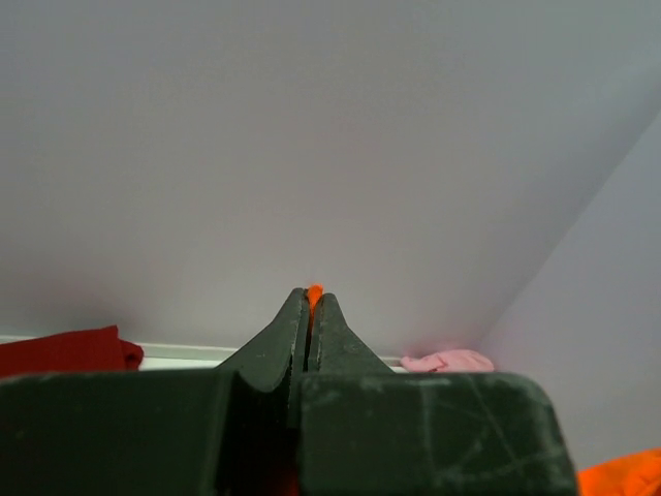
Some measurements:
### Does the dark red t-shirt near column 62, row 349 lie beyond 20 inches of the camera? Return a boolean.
true

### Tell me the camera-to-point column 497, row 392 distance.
1.3 inches or so.

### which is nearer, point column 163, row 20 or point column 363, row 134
Pretty sure it's point column 163, row 20.

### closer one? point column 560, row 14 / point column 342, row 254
Point column 560, row 14 sits closer.

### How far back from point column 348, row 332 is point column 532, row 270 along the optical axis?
Around 34.4 inches deeper.

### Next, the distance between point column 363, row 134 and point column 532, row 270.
Around 23.1 inches, point to point.

